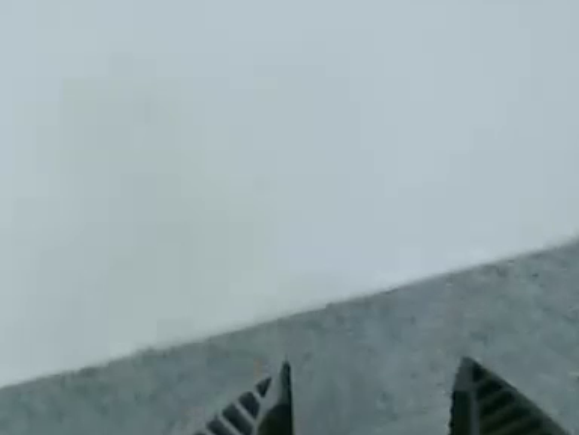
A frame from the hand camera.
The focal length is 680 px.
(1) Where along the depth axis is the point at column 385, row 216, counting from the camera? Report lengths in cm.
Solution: Roughly 49.1 cm.
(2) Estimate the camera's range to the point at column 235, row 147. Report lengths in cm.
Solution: The camera is 39.3 cm from the point at column 235, row 147.
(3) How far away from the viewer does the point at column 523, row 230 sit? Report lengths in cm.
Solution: Its depth is about 58.9 cm.
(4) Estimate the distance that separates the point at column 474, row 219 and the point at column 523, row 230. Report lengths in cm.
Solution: Around 7.3 cm.
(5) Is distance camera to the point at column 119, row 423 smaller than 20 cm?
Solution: no
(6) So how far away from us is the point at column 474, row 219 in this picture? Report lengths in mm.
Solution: Somewhere near 544 mm.
